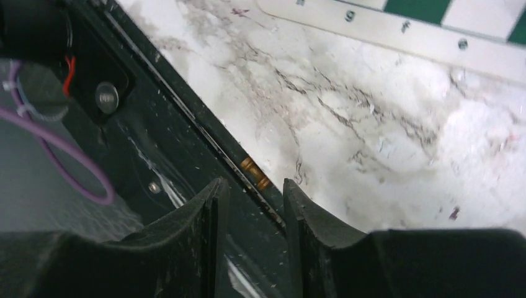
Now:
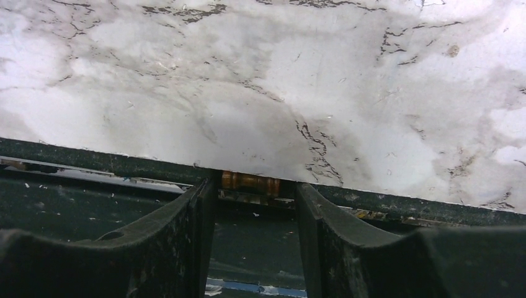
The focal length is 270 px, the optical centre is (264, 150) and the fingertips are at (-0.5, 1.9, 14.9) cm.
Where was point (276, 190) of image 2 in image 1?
[264, 185]
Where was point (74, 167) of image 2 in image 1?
[180, 100]
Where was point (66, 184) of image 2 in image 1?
[174, 105]
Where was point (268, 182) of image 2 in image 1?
[262, 180]
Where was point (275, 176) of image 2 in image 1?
[269, 177]
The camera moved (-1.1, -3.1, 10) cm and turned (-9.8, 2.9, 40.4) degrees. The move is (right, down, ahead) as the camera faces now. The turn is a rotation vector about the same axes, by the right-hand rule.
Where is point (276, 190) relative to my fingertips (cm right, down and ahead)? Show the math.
Same point in image 1: (264, 185)
Lens distortion: small
Corrected for the turn = (264, 185) rotated by (9.8, -2.9, -40.4) degrees = (258, 139)
Disparity in y = 139 - 190 = -51 px
Pixels from centre = 139 - 150 = -11 px
Depth = (focal length · move down - pixels from centre · move ahead) / disparity = (270 · (-3.1) - (-11) · 10) / (-51) = (-837 - (-110)) / (-51) = -727 / (-51) = 14.3 cm
Right of the camera = (x - centre x) · depth / focal length = (276 - 264) · 14.3 / 270 = 0.6 cm
Down from the camera = (y - centre y) · depth / focal length = (190 - 150) · 14.3 / 270 = 2.1 cm
Offset = (right, down, depth) - fingertips = (0.6, 2.1, 14.3) - (-0.5, 1.9, 14.9) = (1.1, 0.2, -0.6) cm
Between the fingers? yes
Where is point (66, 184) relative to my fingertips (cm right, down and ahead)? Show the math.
Same point in image 1: (174, 105)
Lens distortion: small
Corrected for the turn = (174, 105) rotated by (9.8, -2.9, -40.4) degrees = (133, 137)
Disparity in x = 133 - 66 = 67 px
Pixels from centre = 133 - 264 = -131 px
Depth = (focal length · move right - pixels from centre · move ahead) / disparity = (270 · (-1.1) - (-131) · 10) / 67 = (-297 - (-1310)) / 67 = 1013 / 67 = 15.1 cm
Right of the camera = (x - centre x) · depth / focal length = (66 - 264) · 15.1 / 270 = -11.1 cm
Down from the camera = (y - centre y) · depth / focal length = (184 - 150) · 15.1 / 270 = 1.9 cm
Offset = (right, down, depth) - fingertips = (-11.1, 1.9, 15.1) - (-0.5, 1.9, 14.9) = (-10.6, 0.0, 0.2) cm
Between the fingers? no
